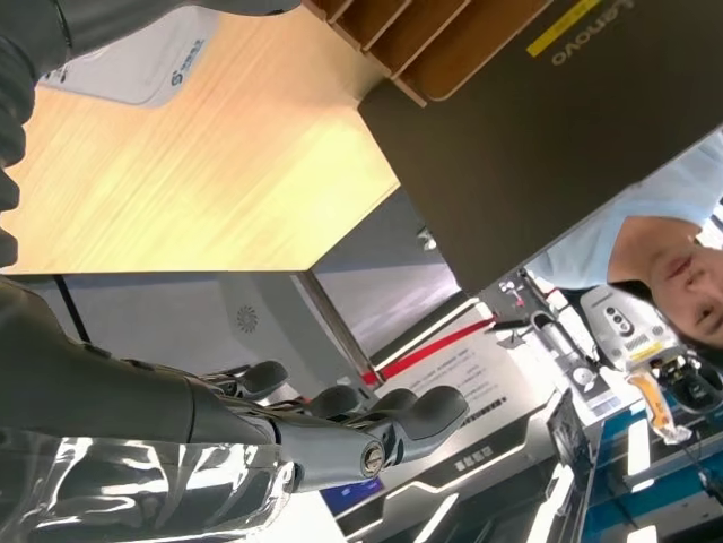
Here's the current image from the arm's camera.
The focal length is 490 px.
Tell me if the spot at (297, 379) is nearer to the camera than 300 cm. Yes.
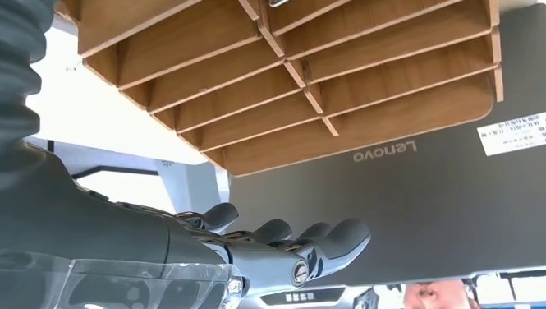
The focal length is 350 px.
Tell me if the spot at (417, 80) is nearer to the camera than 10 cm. No.
